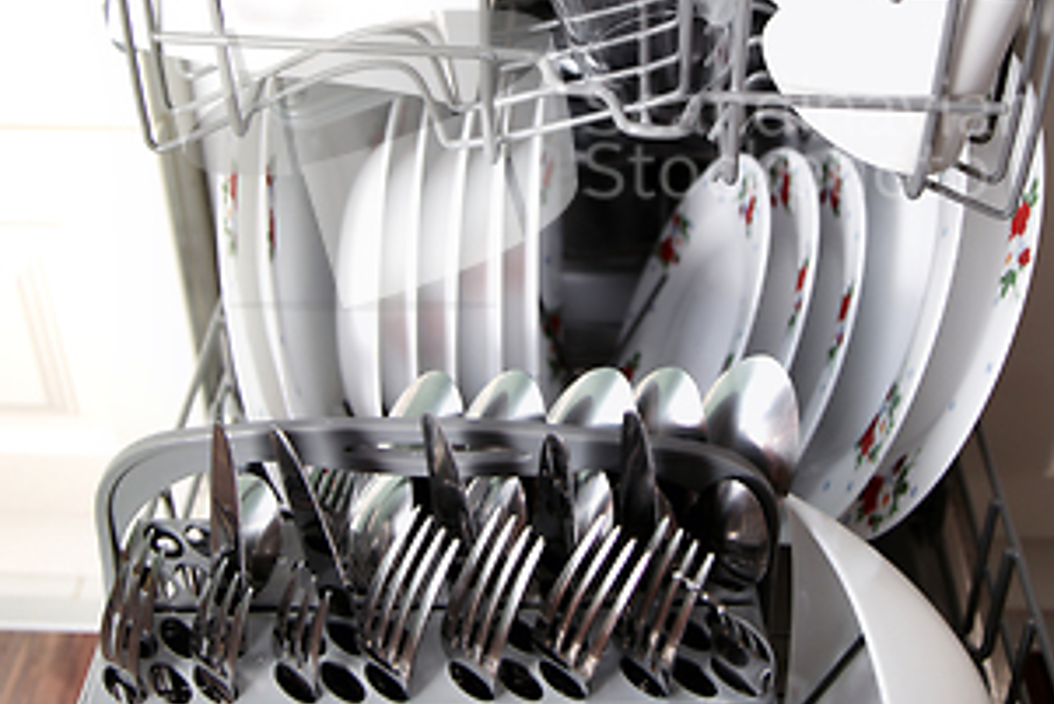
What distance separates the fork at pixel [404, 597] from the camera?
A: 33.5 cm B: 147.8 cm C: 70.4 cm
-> C: 70.4 cm
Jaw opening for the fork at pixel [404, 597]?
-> 2.4 cm
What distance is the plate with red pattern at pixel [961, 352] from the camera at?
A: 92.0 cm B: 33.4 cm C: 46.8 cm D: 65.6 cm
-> A: 92.0 cm
